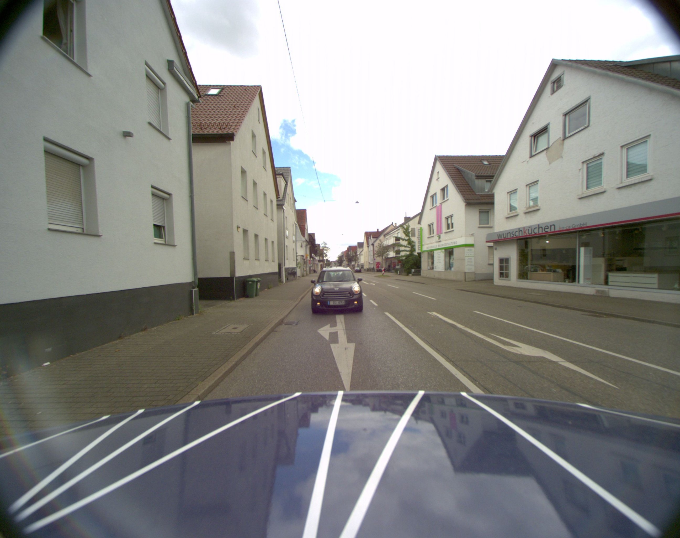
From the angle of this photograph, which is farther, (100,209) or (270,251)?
(270,251)

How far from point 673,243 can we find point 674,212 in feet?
22.1

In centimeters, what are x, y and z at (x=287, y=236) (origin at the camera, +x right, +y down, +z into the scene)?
(-552, -364, 2455)

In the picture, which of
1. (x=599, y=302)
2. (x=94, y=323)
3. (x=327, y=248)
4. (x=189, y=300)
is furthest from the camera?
(x=327, y=248)

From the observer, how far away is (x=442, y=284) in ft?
61.1

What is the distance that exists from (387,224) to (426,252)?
3925cm

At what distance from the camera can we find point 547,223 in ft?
39.3

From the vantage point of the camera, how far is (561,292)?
11424 mm

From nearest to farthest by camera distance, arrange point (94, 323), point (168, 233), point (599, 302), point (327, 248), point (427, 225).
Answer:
1. point (94, 323)
2. point (168, 233)
3. point (599, 302)
4. point (427, 225)
5. point (327, 248)

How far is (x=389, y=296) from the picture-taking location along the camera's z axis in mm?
12077

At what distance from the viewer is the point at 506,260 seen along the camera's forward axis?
16054mm

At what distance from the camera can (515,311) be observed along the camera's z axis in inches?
330

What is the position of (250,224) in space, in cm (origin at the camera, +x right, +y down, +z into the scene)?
(-490, -256, 1289)

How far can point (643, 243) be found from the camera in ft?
41.2

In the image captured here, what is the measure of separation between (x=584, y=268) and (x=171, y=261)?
16222 mm

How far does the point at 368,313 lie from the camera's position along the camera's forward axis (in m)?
8.18

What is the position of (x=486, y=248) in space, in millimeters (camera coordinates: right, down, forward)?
(12240, -1973, 20186)

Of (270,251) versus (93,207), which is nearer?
(93,207)

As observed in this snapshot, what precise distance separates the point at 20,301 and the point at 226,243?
737 centimetres

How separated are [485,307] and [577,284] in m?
5.89

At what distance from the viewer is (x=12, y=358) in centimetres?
325

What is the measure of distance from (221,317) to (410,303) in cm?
716

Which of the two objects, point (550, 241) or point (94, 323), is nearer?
point (94, 323)
